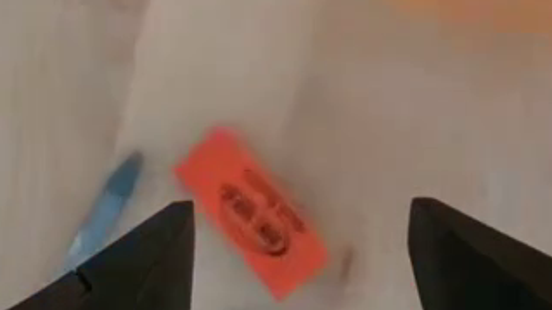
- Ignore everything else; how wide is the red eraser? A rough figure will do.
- It's about 2 cm across.
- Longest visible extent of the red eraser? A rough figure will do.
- Approximately 5 cm.
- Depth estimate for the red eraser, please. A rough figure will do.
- 16 cm from the camera.
